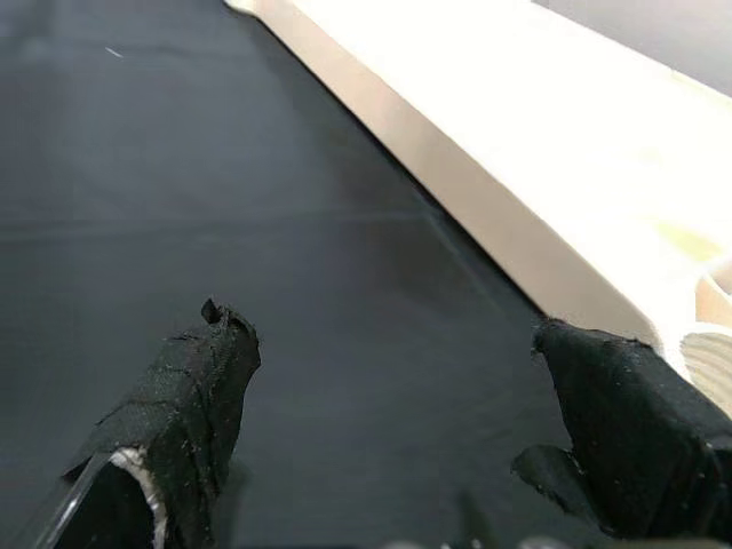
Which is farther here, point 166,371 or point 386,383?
point 386,383

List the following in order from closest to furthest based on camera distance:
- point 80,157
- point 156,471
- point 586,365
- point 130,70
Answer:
point 156,471 → point 586,365 → point 80,157 → point 130,70

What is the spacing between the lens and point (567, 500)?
0.080 m

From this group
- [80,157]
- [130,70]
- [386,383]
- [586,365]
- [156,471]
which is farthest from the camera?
[130,70]

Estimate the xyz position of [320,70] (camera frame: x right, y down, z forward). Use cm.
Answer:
(-3.7, -14.8, 34.0)

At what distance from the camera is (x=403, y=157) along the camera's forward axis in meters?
0.279

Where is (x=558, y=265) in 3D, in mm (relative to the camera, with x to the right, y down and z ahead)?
(84, -3, 208)

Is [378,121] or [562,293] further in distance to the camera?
[378,121]

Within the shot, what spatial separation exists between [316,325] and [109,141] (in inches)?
5.93

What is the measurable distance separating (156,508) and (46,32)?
13.99 inches

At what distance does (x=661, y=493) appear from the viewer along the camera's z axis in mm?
66

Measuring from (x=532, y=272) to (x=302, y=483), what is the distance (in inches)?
5.59

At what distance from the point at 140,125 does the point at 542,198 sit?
214 mm

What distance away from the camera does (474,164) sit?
9.41 inches

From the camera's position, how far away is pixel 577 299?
201mm

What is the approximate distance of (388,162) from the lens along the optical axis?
0.282 m

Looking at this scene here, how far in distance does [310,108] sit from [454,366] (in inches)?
8.15

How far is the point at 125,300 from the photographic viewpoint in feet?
0.552

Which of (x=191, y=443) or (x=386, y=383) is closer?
(x=191, y=443)

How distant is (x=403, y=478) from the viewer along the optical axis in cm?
14.2

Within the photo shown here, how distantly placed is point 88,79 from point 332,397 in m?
0.246

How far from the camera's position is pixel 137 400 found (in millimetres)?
66

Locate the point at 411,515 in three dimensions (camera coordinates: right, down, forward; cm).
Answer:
(1.2, 7.0, 13.5)
